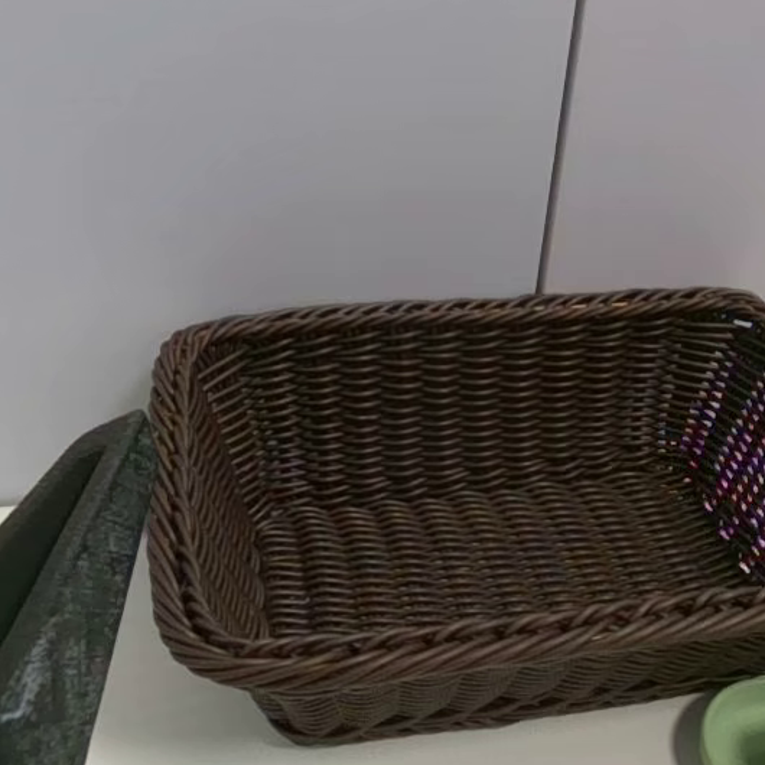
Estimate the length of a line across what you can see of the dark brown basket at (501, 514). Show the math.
Real size ≈ 18.9 cm
Edges: (501, 300), (529, 716)
Size in the image = √((529 − 501)² + (716 − 300)²) = 417 px
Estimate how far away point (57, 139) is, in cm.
36.3
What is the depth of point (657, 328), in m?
0.46
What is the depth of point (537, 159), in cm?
40.4
